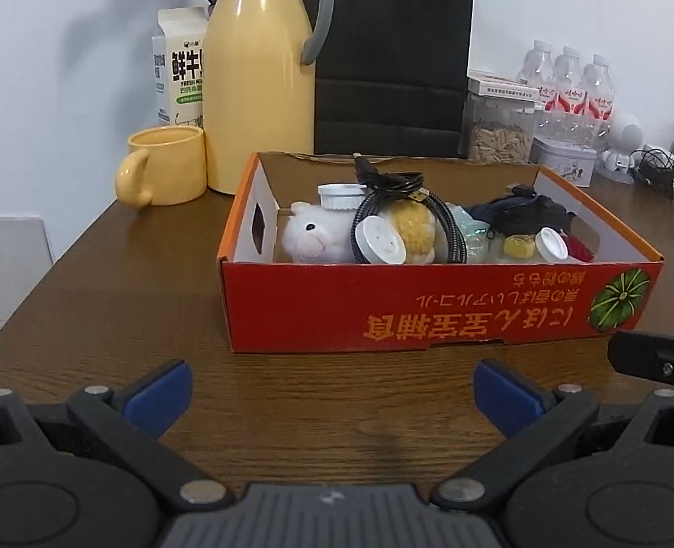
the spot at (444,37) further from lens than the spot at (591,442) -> yes
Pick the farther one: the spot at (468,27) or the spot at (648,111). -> spot at (648,111)
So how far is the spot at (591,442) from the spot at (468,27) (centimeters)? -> 60
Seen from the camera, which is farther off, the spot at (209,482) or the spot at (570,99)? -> spot at (570,99)
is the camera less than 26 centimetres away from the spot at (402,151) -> no
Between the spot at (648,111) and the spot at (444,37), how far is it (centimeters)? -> 51
